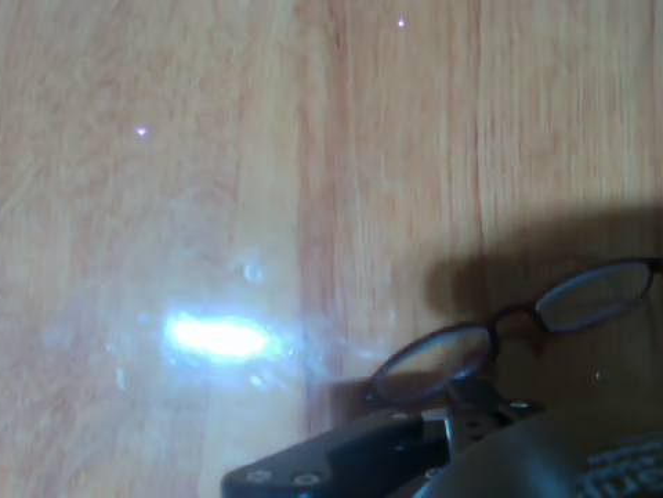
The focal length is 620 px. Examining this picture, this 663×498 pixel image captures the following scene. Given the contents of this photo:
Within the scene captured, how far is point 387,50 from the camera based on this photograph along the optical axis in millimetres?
271

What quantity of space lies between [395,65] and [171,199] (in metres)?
0.11

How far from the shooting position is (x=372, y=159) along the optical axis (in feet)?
0.87

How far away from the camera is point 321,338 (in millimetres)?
255

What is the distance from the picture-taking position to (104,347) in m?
0.25

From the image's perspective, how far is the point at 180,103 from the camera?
0.27 m

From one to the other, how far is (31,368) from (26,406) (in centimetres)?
1.4

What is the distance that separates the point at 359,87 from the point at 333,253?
73mm

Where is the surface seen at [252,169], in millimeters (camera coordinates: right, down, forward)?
(-33, -33, 264)

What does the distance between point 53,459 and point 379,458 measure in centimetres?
17.4

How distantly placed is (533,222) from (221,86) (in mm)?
144

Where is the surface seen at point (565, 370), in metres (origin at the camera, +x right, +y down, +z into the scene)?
(0.097, 0.050, 0.255)

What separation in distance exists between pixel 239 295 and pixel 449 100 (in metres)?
0.12

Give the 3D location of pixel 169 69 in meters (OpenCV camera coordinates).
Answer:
(-0.068, -0.075, 0.268)

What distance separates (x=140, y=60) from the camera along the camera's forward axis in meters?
0.27

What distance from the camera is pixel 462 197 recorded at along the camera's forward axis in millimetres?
263

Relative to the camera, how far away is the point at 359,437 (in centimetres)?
12.5

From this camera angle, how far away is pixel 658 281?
10.25 inches
